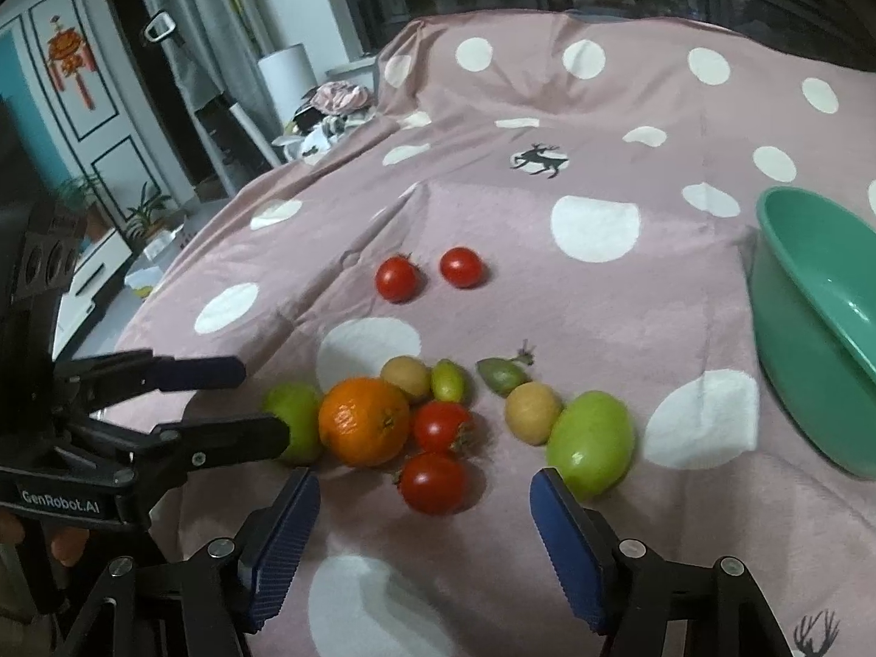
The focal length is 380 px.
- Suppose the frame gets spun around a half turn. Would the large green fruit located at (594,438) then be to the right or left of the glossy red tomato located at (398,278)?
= left
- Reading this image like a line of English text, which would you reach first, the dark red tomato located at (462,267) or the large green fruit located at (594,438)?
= the dark red tomato
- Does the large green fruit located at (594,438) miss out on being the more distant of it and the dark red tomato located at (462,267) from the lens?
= yes
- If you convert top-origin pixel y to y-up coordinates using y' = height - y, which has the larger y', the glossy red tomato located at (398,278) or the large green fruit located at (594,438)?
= the glossy red tomato
